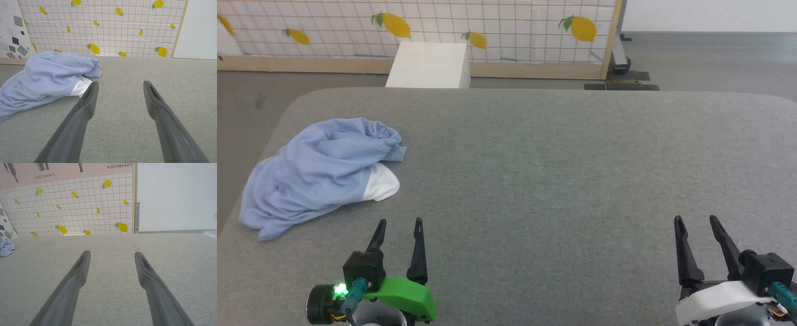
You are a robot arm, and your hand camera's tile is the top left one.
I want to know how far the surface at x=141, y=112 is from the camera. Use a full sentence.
The distance between the camera and the surface at x=141, y=112 comes out to 24.0 cm.
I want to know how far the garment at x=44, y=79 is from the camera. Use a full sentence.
The distance between the camera and the garment at x=44, y=79 comes out to 24.8 cm.
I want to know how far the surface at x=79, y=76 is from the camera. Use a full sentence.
The distance between the camera and the surface at x=79, y=76 comes out to 29.6 cm.
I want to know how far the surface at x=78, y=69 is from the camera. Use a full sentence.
The distance between the camera and the surface at x=78, y=69 comes out to 28.3 cm.
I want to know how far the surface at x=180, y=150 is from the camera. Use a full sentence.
The distance between the camera and the surface at x=180, y=150 comes out to 5.0 cm.
